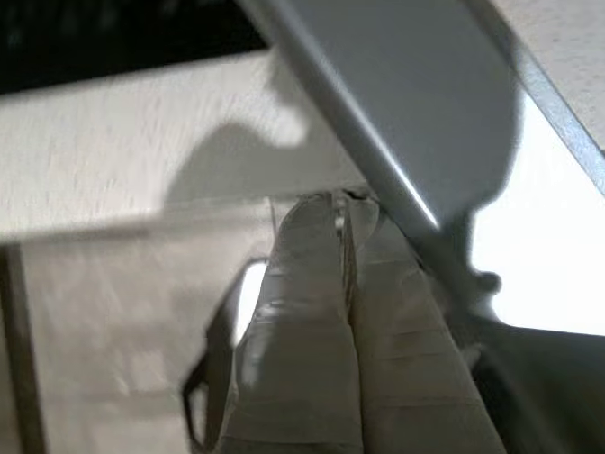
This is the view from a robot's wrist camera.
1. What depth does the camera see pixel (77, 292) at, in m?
Depth: 1.191 m.
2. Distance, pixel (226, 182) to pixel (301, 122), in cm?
That's roughly 6.4 cm.
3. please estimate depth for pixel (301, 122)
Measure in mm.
I'd say 387 mm.
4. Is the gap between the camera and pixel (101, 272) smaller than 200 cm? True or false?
true
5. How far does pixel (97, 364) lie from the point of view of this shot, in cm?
Around 120.3 cm.
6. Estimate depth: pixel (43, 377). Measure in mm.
Pixel (43, 377) sits about 1218 mm away.
